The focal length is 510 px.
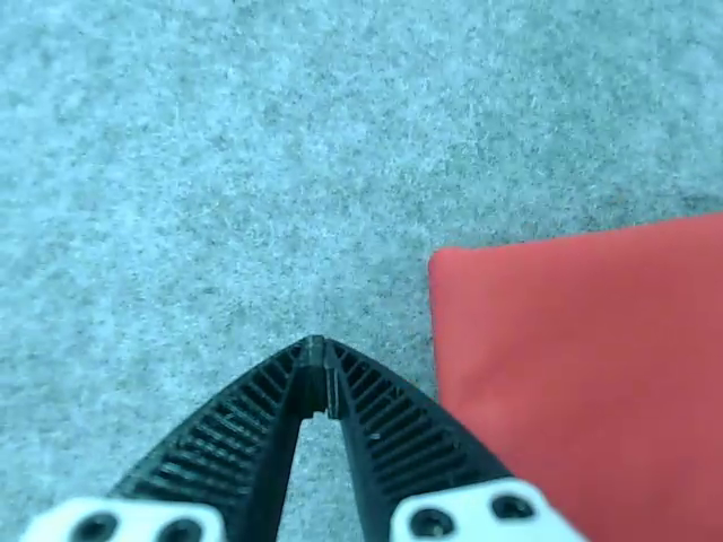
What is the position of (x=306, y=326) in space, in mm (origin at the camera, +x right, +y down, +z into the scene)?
(-12, 18, 149)

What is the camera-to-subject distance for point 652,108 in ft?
0.512

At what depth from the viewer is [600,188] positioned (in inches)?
6.09

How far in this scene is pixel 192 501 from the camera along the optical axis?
7.9 centimetres

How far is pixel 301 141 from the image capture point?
0.149 m

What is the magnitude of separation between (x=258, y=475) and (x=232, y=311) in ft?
0.226

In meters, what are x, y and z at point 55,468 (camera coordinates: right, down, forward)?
(-0.082, 0.056, 0.144)

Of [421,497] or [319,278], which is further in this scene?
[319,278]

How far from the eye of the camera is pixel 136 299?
146mm

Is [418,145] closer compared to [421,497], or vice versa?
[421,497]

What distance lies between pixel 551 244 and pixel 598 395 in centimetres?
4.4

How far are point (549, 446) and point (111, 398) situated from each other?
123 millimetres

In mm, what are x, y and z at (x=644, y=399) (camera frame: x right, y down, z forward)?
(83, 38, 146)

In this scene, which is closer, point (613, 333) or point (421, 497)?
point (421, 497)

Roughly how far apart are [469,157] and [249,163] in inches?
2.55

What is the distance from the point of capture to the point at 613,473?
144 millimetres

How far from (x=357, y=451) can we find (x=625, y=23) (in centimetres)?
14.9

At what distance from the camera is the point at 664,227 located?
0.149 metres

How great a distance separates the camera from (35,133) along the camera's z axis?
14.5 centimetres

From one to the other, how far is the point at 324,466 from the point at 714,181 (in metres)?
0.145

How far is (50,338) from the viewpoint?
145 millimetres
